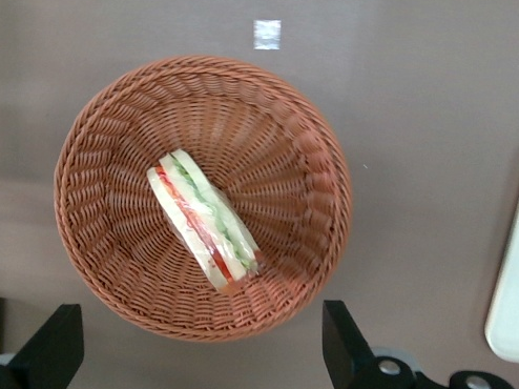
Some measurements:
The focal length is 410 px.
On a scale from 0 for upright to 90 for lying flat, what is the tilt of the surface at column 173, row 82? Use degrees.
Around 27°.
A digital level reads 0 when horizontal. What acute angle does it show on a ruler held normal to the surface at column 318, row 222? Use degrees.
Around 29°.
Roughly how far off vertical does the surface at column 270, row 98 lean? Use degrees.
Around 23°.
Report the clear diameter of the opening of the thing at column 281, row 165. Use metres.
Around 0.274 meters.
